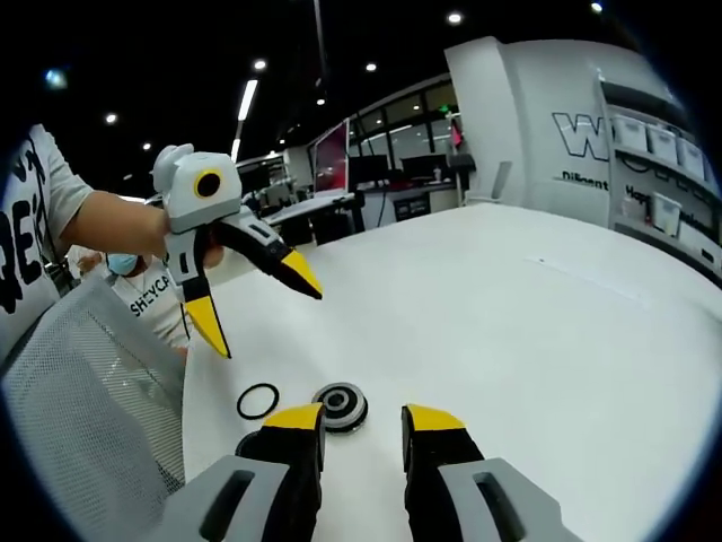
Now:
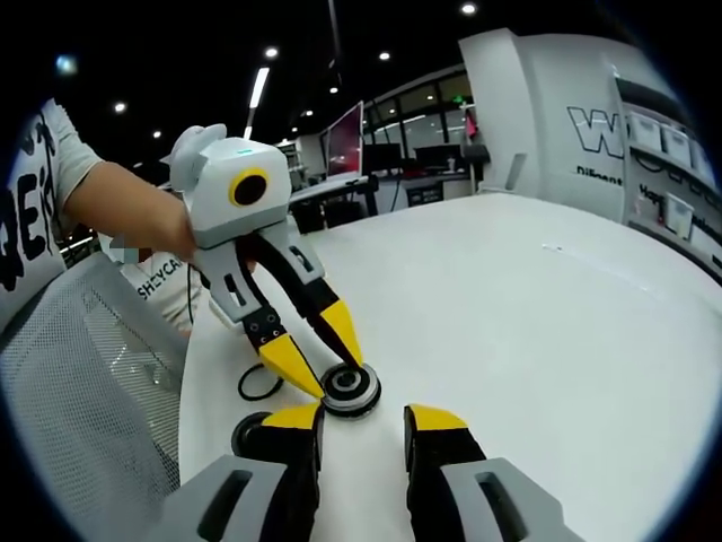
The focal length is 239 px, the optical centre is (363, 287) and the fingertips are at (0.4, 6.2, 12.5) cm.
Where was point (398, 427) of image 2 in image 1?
[386, 441]
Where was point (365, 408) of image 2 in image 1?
[354, 424]
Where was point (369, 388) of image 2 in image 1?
[357, 407]
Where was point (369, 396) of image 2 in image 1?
[357, 414]
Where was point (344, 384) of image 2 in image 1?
[334, 404]
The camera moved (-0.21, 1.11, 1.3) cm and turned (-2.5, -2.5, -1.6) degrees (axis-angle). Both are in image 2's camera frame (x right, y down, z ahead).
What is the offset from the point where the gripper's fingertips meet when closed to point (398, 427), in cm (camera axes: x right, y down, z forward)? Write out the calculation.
Same point in image 1: (386, 441)
Lens distortion: too large to triangulate
Depth ≈ 13.3 cm
Right of the camera ≈ 2.2 cm
Down from the camera ≈ 8.9 cm
Offset = (right, down, depth) - fingertips = (2.2, 8.9, 13.3) - (0.4, 6.2, 12.5) = (1.8, 2.7, 0.8) cm
Is that point where the fingertips would close? no
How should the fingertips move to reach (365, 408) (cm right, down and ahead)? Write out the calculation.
Same point in image 1: (354, 424)
Lens distortion: too large to triangulate
Depth ≈ 13.6 cm
Right of the camera ≈ 0.1 cm
Down from the camera ≈ 7.6 cm
Offset = (right, down, depth) - fingertips = (0.1, 7.6, 13.6) - (0.4, 6.2, 12.5) = (-0.3, 1.4, 1.1) cm
Is that point where the fingertips would close? maybe
